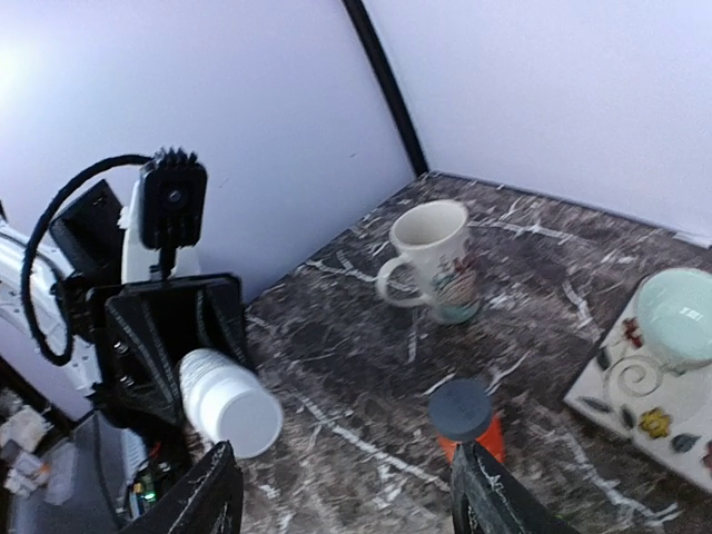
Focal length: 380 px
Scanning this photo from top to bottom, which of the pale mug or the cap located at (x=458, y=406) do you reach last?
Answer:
the cap
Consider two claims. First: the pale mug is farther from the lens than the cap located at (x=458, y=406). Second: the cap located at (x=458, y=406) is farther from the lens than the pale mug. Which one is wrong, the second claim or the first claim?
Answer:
the second claim
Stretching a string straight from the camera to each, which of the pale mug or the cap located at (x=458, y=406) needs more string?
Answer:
the pale mug
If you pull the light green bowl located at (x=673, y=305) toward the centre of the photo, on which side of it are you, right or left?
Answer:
left
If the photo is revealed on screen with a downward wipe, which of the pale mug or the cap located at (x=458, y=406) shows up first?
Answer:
the pale mug
